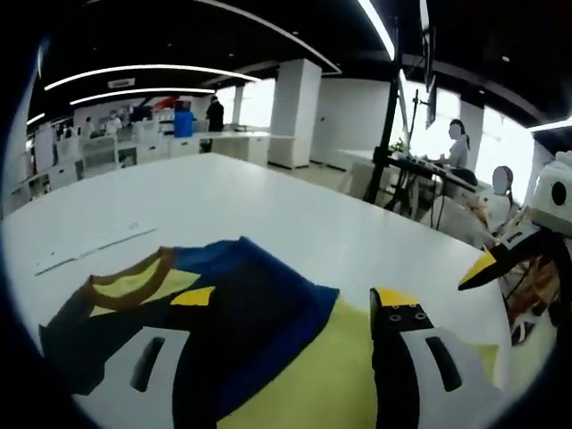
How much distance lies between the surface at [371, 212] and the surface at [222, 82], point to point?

About 287.6 in.

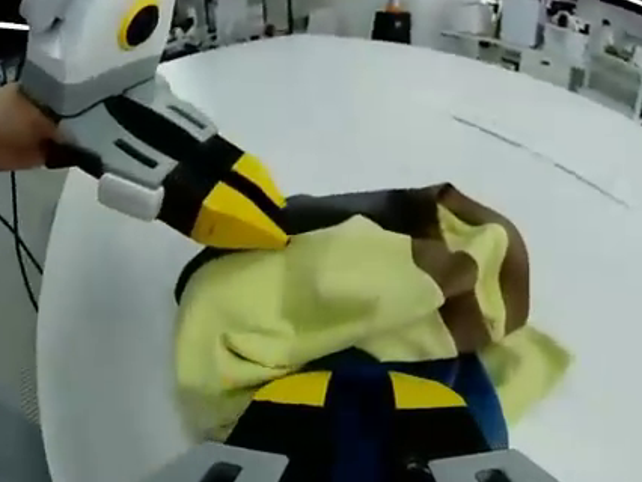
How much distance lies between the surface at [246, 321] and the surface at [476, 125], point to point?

About 16.9 in.

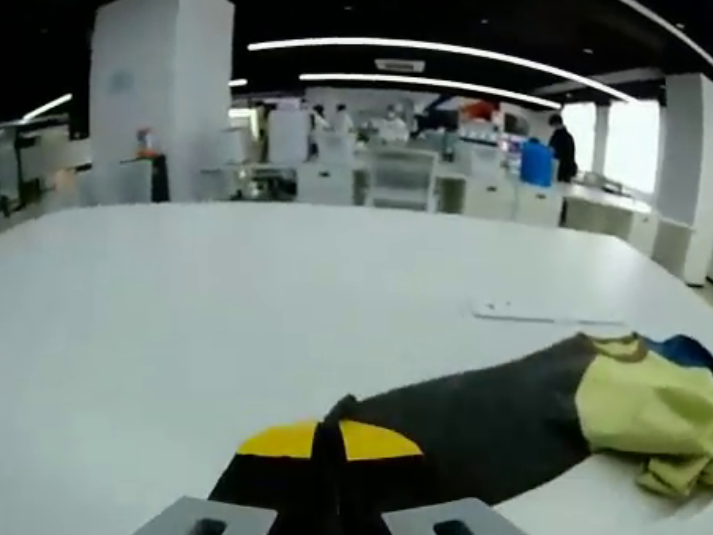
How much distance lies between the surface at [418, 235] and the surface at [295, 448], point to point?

About 27.5 in.

